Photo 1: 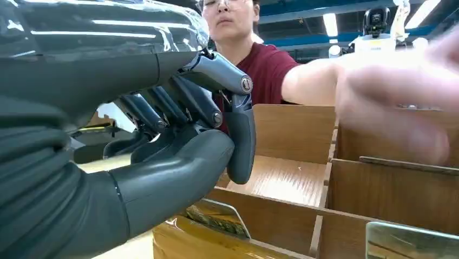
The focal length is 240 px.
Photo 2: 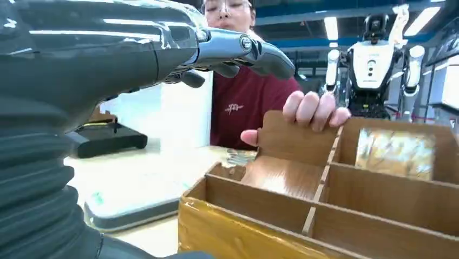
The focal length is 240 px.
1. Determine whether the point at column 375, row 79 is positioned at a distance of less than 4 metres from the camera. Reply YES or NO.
YES
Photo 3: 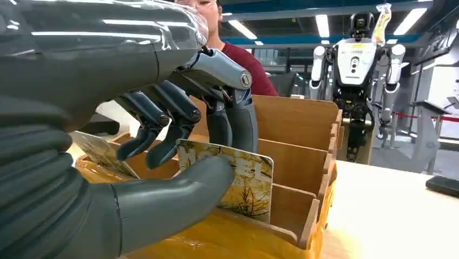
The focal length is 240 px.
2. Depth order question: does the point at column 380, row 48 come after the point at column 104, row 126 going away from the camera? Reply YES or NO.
YES
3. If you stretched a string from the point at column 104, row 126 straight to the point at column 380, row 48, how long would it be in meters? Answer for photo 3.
roughly 2.04 metres
